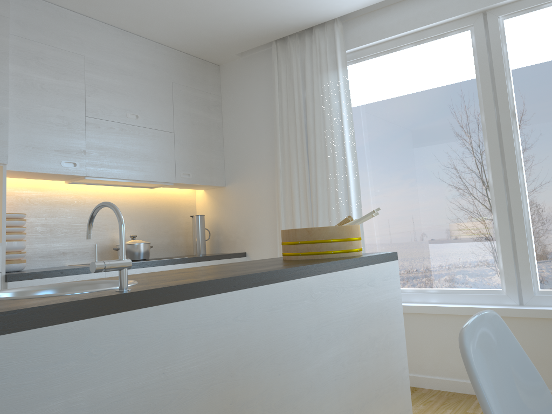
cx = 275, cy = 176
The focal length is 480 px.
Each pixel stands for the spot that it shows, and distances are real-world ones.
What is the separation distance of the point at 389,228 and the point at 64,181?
236cm

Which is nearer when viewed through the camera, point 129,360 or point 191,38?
point 129,360

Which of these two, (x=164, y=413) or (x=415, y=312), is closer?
(x=164, y=413)

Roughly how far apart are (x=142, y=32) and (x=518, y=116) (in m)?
2.77

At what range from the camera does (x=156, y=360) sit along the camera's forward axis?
109cm

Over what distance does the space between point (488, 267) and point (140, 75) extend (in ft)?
9.40

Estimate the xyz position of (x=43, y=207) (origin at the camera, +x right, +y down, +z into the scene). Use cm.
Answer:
(-164, 21, 337)

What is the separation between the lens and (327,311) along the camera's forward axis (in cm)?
172

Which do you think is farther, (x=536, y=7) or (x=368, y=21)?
(x=368, y=21)

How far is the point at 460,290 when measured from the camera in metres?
3.17

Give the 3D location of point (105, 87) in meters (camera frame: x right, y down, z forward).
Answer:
(-1.23, -0.65, 3.45)

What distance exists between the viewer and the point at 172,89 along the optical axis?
3.97 m

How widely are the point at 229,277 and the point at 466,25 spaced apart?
8.94 feet

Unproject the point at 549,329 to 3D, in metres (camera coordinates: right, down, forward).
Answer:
(1.60, 0.89, 2.79)

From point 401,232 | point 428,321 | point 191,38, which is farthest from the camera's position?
point 191,38

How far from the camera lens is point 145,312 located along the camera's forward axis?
3.55ft

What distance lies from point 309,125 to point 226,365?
8.77 ft

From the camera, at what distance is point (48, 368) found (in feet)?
2.93

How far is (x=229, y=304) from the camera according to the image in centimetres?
131

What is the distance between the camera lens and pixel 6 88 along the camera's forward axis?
2.68m

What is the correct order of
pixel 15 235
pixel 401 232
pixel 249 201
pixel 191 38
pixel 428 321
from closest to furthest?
pixel 15 235
pixel 428 321
pixel 401 232
pixel 191 38
pixel 249 201

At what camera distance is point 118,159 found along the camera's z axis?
346 centimetres

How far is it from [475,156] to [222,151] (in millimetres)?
2186
